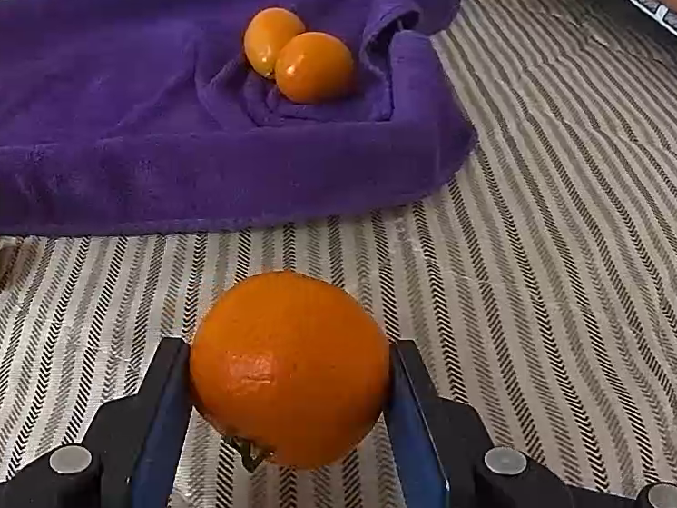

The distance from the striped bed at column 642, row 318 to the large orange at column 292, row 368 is 12.5cm.
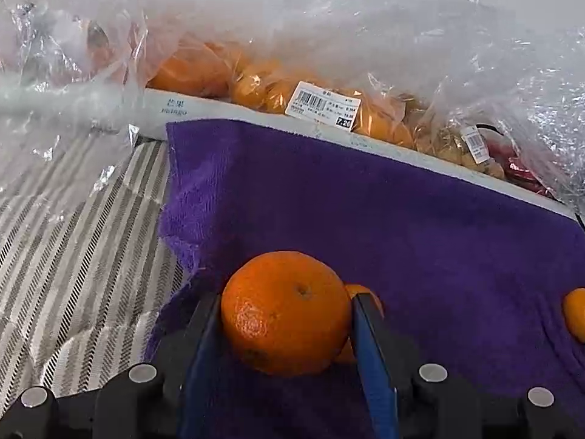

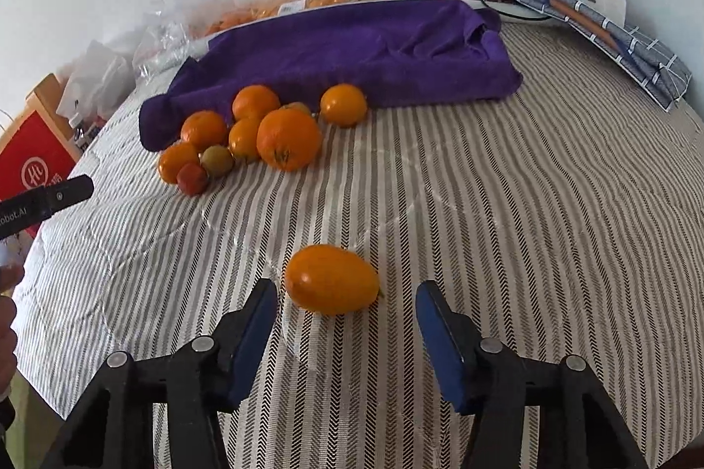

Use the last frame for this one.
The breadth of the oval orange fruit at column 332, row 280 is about 4.2cm.
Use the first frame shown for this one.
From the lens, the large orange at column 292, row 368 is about 10.1cm away.
